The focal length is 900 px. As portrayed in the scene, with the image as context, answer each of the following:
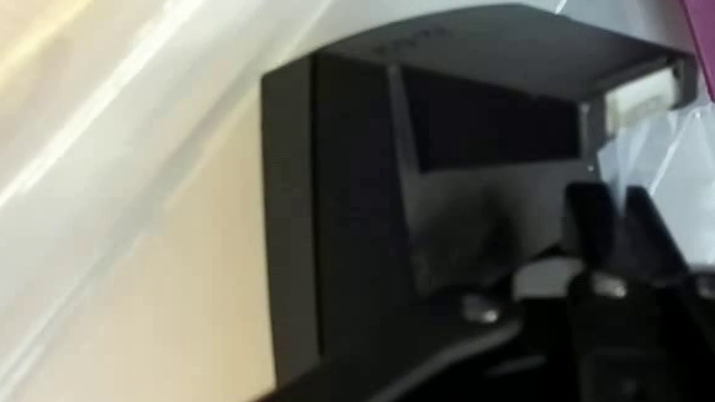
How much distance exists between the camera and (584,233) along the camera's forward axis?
14.7cm

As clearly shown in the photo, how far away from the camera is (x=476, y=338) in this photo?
0.113 m

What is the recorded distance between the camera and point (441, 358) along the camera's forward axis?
0.109m

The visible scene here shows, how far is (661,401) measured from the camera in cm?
9.4

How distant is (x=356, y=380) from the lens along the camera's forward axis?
106 mm

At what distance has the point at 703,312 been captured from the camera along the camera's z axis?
11.8cm

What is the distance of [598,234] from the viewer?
144 millimetres

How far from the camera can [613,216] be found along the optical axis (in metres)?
0.149
